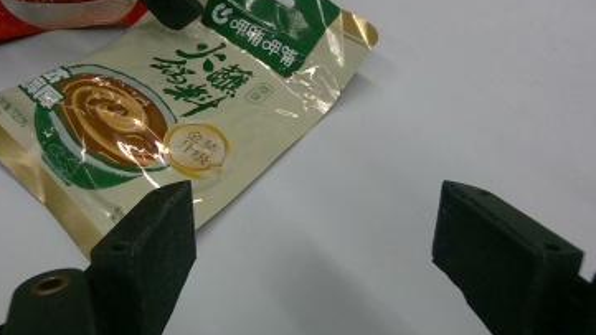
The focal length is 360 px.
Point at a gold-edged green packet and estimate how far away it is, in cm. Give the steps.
Location: (175, 109)
Endpoints: (34, 194), (354, 15)
Apparent size = sqrt((354 - 34)^2 + (194 - 15)^2) = 367 px
Actual size ≈ 18.2 cm
Depth = focal length * actual size / apparent size = 360 * 18.2 / 367 = 17.9 cm
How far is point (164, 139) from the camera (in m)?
0.158
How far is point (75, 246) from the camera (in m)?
0.142
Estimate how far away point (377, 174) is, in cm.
17.3
